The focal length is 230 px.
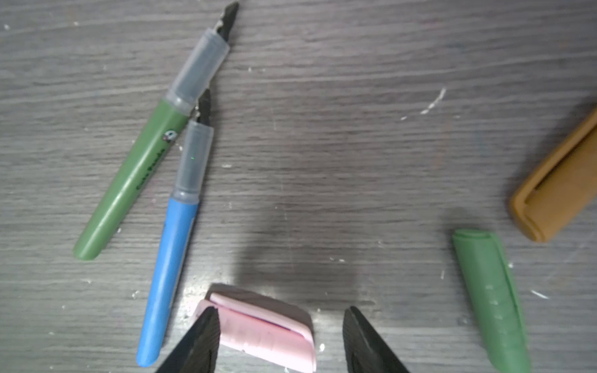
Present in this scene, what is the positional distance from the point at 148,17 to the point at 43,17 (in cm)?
4.8

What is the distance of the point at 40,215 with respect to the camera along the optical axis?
0.346ft

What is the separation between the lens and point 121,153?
0.330 ft

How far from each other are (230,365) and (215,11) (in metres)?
0.15

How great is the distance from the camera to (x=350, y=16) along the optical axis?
91 mm

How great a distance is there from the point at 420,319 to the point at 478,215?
0.05m

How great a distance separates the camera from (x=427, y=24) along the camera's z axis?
9.1 centimetres

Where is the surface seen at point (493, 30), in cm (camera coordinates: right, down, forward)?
(7.3, -5.4, 9.1)

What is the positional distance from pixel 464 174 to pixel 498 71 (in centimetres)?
3.8

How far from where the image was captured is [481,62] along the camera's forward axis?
0.302 ft

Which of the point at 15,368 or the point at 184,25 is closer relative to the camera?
the point at 184,25

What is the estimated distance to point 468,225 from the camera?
0.329ft

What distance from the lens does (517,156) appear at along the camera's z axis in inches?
3.79

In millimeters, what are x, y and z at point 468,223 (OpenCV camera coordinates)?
(71, 15, 100)

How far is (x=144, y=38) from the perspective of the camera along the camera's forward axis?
0.308 ft

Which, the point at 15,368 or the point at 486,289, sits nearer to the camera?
the point at 486,289

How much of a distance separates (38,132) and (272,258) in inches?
4.83

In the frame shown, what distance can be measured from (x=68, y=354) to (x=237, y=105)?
153 mm

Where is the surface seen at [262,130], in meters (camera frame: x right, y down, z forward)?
(-0.016, -0.022, 0.098)

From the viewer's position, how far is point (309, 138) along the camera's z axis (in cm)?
9.7
